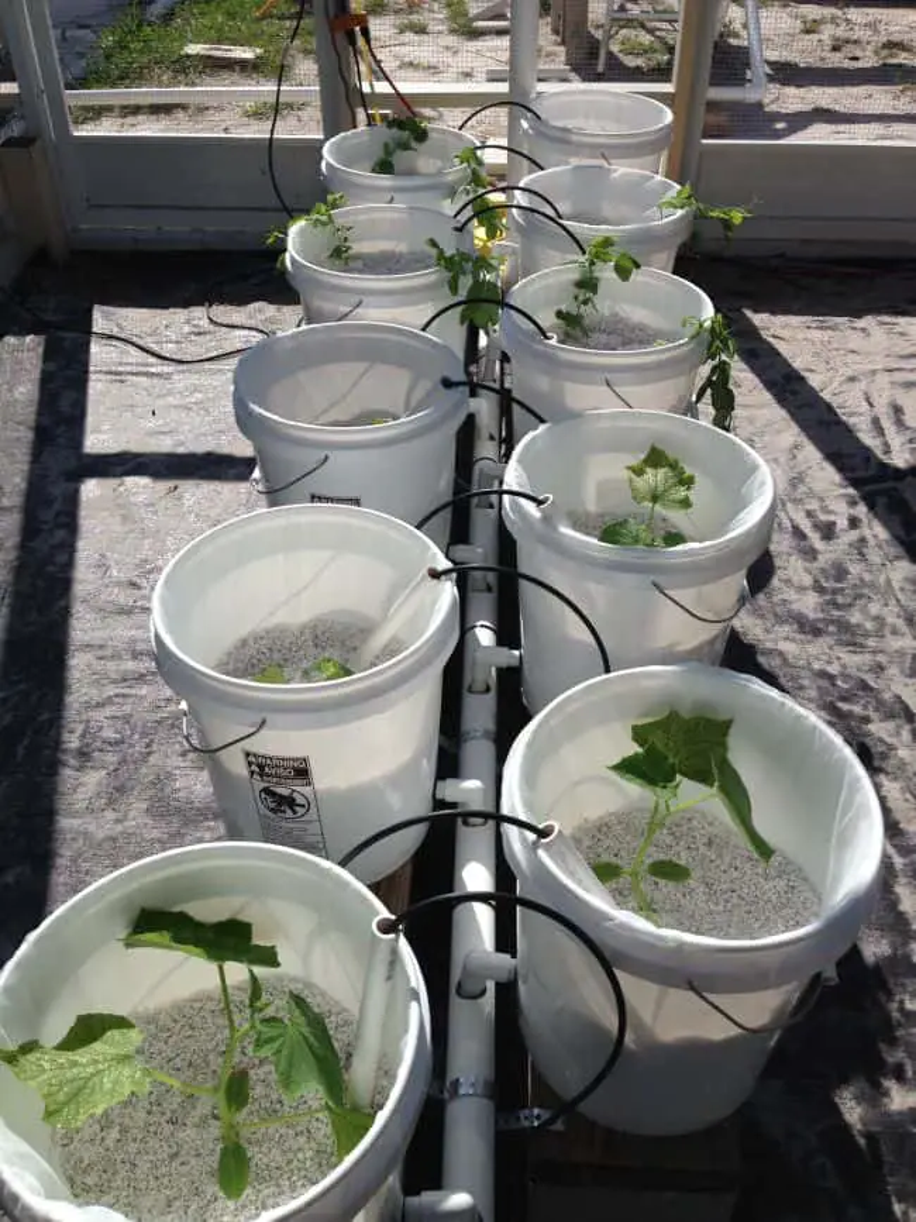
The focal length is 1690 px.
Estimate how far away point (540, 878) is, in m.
1.371
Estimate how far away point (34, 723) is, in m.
2.049
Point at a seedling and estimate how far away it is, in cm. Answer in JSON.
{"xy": [665, 780], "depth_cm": 143.1}
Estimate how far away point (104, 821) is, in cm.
191.0
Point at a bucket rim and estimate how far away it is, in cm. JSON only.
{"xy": [632, 922], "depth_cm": 132.6}
